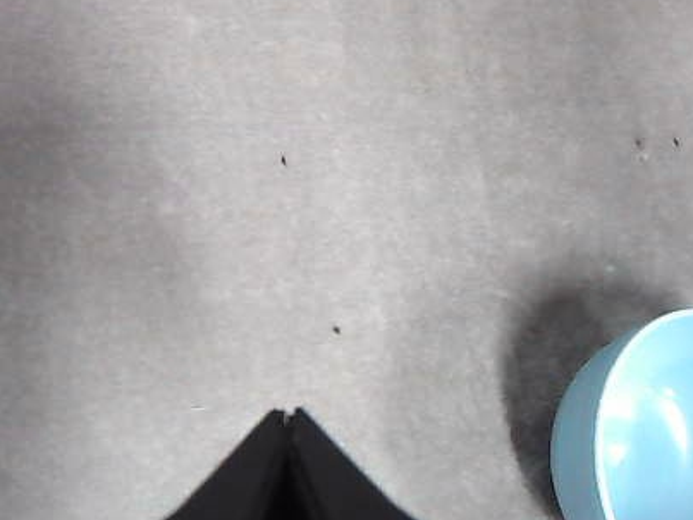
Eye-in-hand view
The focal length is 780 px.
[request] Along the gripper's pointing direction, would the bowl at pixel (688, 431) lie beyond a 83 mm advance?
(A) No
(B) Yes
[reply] (B)
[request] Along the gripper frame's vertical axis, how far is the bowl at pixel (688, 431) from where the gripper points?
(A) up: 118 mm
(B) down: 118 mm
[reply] (B)
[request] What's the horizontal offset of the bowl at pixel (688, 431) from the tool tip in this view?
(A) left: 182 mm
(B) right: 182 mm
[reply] (B)
